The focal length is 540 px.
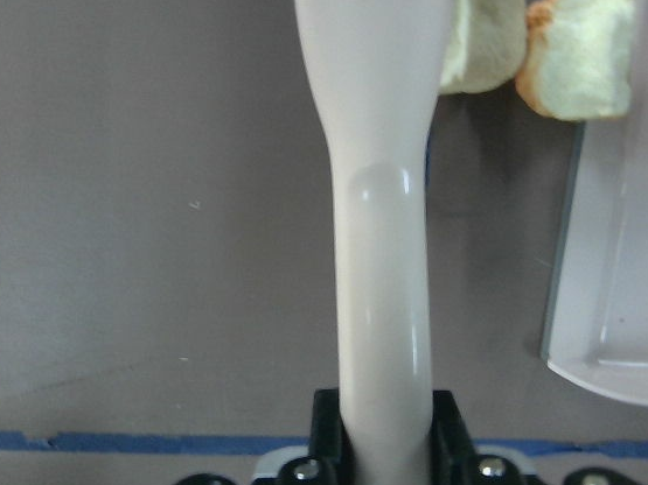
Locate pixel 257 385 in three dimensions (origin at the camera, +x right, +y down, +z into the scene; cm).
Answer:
(-3.3, 7.1, 27.2)

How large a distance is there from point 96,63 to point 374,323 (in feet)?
0.663

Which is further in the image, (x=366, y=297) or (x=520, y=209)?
(x=520, y=209)

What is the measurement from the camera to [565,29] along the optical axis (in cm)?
22.9

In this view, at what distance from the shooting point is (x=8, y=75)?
251 mm

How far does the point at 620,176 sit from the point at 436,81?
7.71 inches

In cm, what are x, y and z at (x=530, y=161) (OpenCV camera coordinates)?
(10.3, -4.1, 26.7)

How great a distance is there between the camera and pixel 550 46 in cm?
23.1

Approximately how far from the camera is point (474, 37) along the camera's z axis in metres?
0.218

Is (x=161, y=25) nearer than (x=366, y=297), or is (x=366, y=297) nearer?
(x=366, y=297)

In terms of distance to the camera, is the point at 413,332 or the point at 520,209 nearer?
the point at 413,332

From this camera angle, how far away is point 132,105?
256 millimetres

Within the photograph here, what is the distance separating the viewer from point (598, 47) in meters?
0.228

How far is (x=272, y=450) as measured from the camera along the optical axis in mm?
276

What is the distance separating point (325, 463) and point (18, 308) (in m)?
0.208

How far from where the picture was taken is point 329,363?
27.3 centimetres

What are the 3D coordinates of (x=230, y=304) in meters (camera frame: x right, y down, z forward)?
(-0.046, 0.031, 0.268)

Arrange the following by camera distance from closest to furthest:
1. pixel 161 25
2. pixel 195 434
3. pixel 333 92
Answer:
1. pixel 333 92
2. pixel 161 25
3. pixel 195 434

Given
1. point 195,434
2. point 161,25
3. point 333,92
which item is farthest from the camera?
point 195,434

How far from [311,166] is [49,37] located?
0.435ft

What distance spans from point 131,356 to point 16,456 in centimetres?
7.5

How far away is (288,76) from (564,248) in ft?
0.534

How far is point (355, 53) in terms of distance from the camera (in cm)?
11.4
